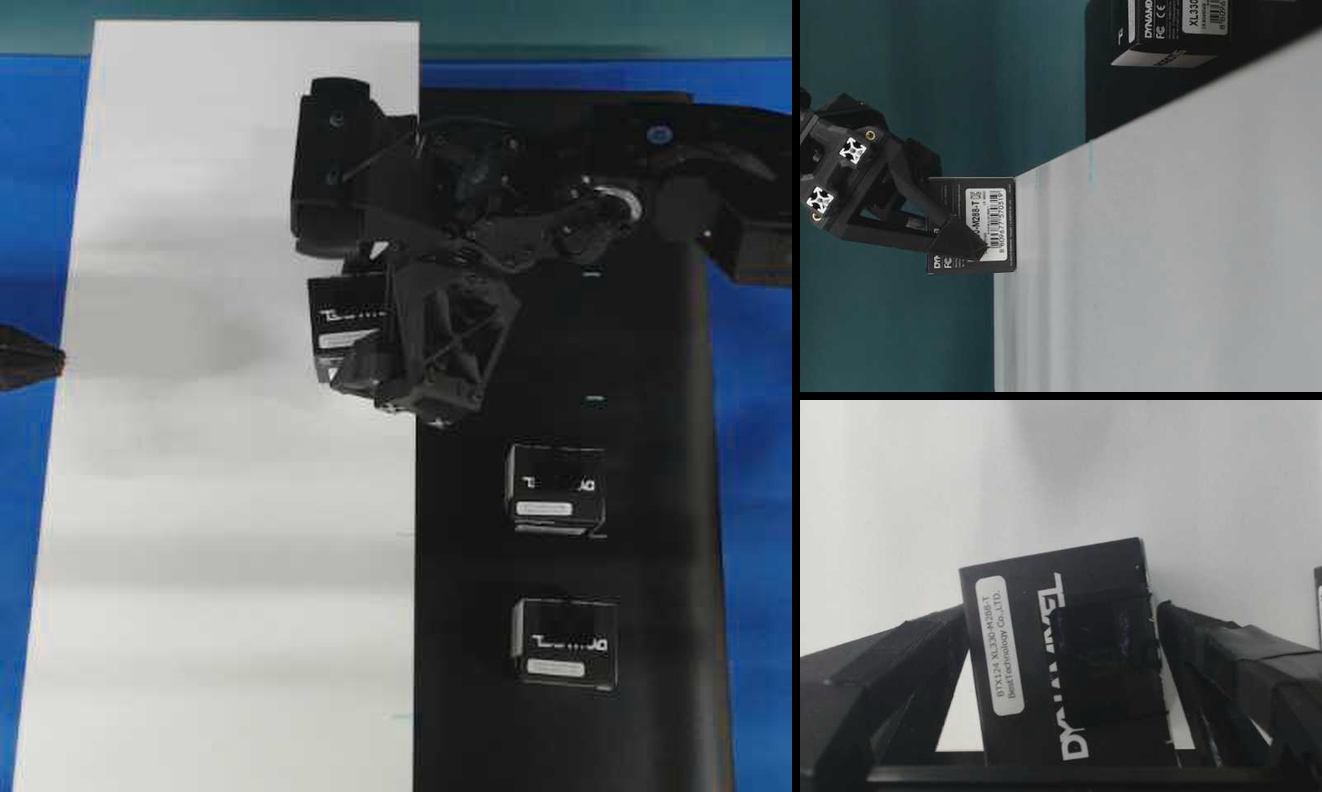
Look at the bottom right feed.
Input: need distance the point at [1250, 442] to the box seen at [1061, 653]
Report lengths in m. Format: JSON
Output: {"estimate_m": 0.10}
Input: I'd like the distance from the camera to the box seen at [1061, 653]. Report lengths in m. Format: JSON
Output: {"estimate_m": 0.13}
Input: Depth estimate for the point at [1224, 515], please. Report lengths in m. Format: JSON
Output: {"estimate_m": 0.18}
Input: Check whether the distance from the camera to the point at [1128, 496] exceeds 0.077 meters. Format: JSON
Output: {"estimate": true}
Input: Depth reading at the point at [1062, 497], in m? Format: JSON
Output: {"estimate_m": 0.19}
